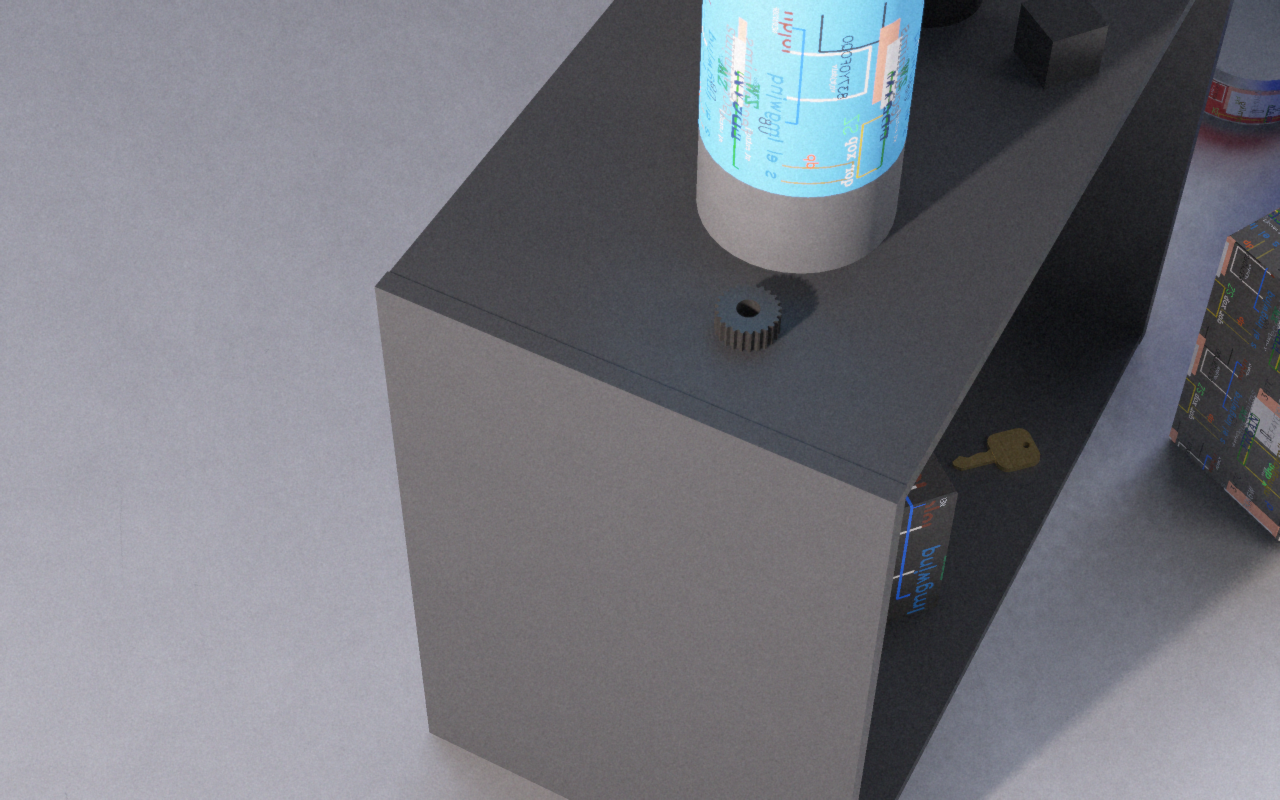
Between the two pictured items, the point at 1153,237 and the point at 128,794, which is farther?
the point at 1153,237

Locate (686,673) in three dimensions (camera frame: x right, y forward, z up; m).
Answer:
(0.019, 0.928, -0.110)

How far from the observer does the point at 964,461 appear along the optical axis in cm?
117.2

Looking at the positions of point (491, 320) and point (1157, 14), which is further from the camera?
point (1157, 14)

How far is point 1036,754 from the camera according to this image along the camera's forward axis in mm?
1076

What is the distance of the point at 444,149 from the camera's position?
133.1 cm

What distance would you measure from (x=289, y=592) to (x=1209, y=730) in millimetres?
448

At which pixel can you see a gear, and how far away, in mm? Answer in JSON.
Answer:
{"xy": [747, 318], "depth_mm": 821}

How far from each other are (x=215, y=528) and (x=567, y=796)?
23.7 cm

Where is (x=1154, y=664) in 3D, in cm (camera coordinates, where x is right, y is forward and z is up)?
(24.8, 110.8, -12.7)

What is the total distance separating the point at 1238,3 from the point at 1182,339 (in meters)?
0.245

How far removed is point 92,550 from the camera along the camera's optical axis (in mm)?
1148

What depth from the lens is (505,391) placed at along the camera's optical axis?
0.849 meters

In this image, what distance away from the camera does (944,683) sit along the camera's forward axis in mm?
1090

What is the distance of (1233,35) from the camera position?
4.414 feet

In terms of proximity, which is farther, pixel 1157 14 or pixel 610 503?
pixel 1157 14

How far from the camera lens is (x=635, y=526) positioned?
0.870m

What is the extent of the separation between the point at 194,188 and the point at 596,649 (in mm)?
485
